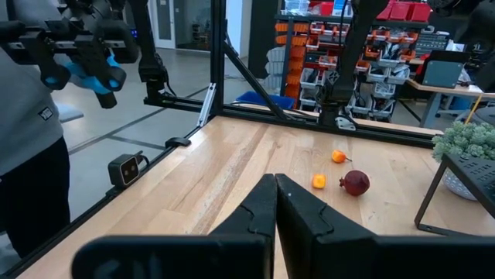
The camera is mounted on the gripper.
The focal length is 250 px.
> For my lab report, what is the width of the fruit at (354, 182)?
4.6 cm wide.
> Along the viewing direction, how far away is the fruit at (354, 182)?
Looks like 47.7 cm.
